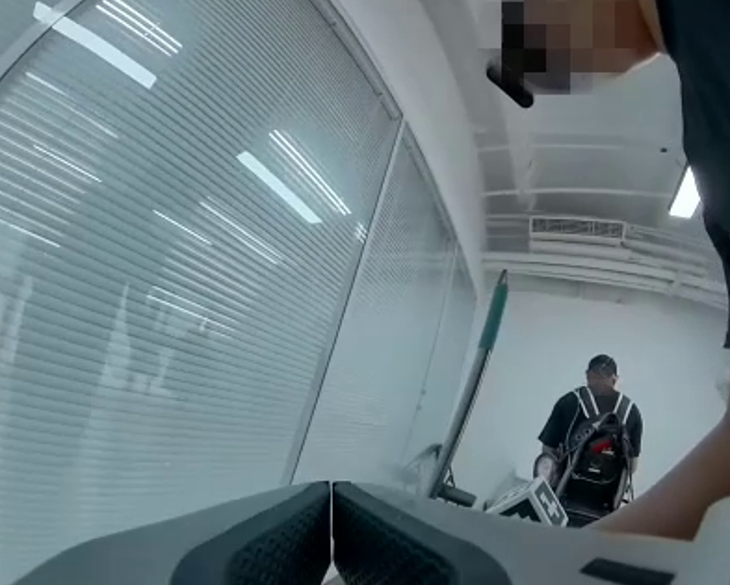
### What's the camera's distance to the spot at (x=519, y=270)?
roughly 278 cm

### Please determine how far apart the spot at (x=376, y=309) and the spot at (x=470, y=266) are.
roughly 162 cm

### Of the two, the spot at (x=508, y=210) and the spot at (x=376, y=309), which one is farther back?
the spot at (x=508, y=210)

### What's the as-the-crow-flies distance from the spot at (x=519, y=270) to the spot at (x=508, y=210)?
roughly 64 cm

### Estimate how far from the lens the spot at (x=418, y=478) is.
roughly 195 cm

### How much distance lies between the spot at (x=418, y=478) and the spot at (x=467, y=160), point to point?
roughly 262 cm

### Please tell me the depth of the spot at (x=417, y=197) as seen from the camera.
roughly 147 cm

